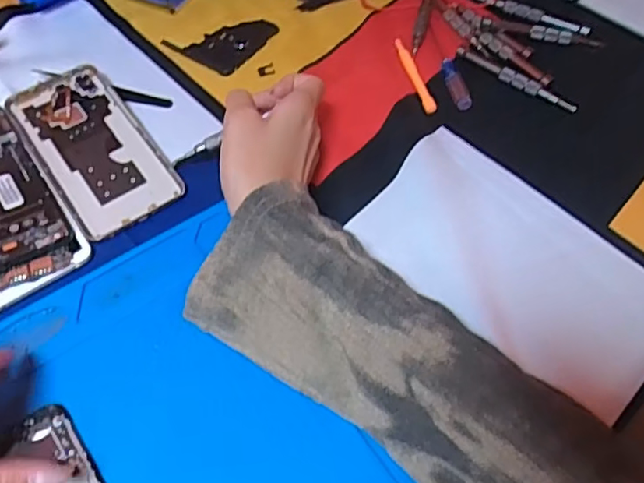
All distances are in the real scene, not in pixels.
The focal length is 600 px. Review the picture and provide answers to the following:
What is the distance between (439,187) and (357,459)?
0.188m

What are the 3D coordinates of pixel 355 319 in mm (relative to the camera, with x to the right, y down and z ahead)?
(17, 40, 309)

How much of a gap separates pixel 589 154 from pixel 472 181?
9.1cm

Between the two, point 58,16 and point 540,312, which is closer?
point 540,312

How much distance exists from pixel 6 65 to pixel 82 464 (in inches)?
13.63

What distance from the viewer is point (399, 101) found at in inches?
17.87

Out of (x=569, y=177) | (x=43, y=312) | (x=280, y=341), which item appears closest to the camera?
(x=280, y=341)

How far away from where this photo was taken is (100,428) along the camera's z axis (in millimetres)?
328

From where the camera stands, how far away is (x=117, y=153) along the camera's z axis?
43.5 cm

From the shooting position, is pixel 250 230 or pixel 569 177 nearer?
pixel 250 230

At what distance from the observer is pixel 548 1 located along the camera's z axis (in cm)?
52.2

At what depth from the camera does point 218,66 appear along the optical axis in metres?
0.490

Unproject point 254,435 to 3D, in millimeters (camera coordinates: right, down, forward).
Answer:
(-37, 107, 330)

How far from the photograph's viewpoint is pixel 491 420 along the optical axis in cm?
27.4

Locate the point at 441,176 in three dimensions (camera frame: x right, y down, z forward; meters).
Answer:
(0.083, -0.045, 0.413)

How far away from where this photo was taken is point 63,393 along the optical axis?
0.338 m

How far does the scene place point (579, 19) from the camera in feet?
1.662

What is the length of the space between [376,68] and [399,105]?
4.8 cm

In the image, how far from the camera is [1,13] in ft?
1.763

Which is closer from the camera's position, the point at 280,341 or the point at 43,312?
the point at 280,341

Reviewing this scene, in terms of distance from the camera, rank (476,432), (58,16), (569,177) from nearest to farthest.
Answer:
(476,432) < (569,177) < (58,16)

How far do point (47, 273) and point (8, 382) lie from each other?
0.241 feet

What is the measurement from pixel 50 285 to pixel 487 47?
37.4 cm
